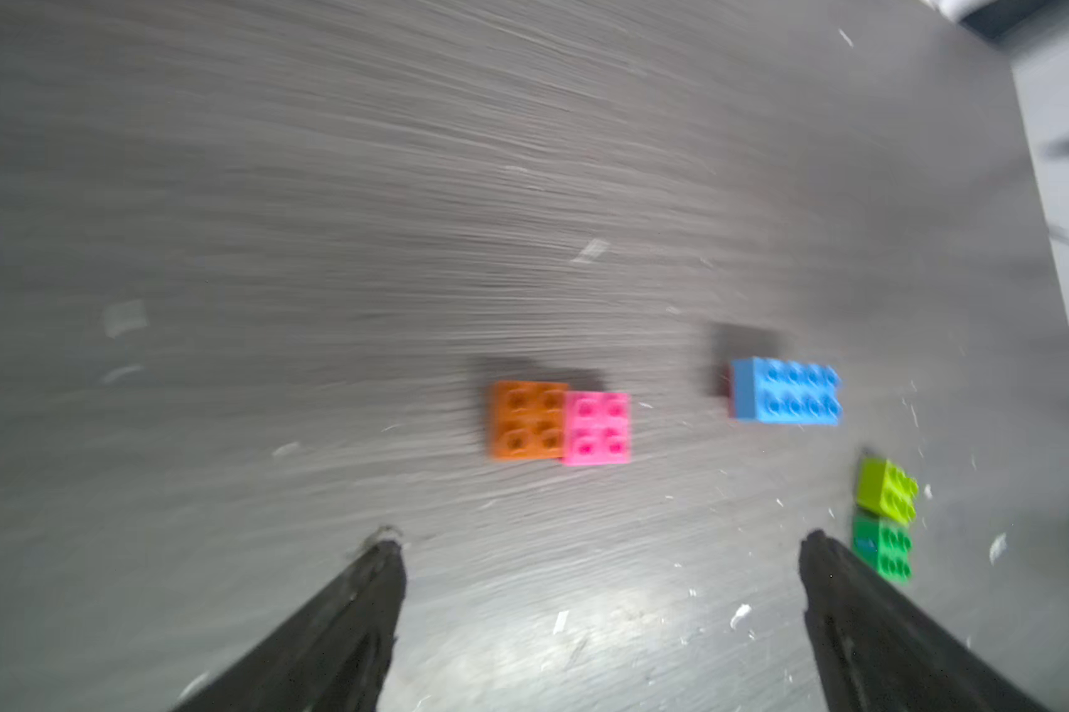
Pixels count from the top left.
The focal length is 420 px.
To grasp the orange brick seen at <526, 405>, the gripper must open about 1.2 inches.
In real life, the long blue studded brick seen at <781, 392> is about 2.4 inches long.
Of the long blue studded brick seen at <781, 392> and the orange brick seen at <526, 405>, the one with the larger depth is the long blue studded brick.
